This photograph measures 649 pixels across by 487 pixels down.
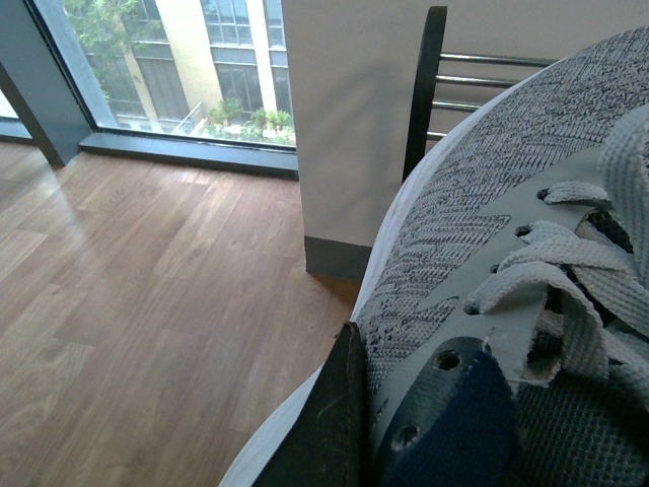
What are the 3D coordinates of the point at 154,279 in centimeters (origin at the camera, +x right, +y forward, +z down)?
(-38.7, 92.2, 7.1)

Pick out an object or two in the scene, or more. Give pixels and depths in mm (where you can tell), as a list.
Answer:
- white sole (406, 206)
- wooden floor (152, 284): 912 mm

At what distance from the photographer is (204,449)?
65.2 centimetres

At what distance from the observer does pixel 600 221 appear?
0.087 m

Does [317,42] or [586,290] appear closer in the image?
[586,290]

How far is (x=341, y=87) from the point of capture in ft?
1.847

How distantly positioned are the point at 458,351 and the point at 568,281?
0.024 m

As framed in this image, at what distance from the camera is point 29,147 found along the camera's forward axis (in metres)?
1.390

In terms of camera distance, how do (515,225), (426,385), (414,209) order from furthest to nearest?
(414,209), (515,225), (426,385)

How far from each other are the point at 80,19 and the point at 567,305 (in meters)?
1.486

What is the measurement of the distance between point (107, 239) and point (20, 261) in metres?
0.208

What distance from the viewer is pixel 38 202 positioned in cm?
115.8

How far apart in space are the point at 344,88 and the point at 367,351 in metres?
0.535

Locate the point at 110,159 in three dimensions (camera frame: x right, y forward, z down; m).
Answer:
(-0.694, 1.303, -0.288)

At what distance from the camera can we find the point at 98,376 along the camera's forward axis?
0.755 meters

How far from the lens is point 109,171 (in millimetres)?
1250

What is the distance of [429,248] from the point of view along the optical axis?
3.92 inches

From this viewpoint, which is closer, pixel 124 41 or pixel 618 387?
pixel 618 387
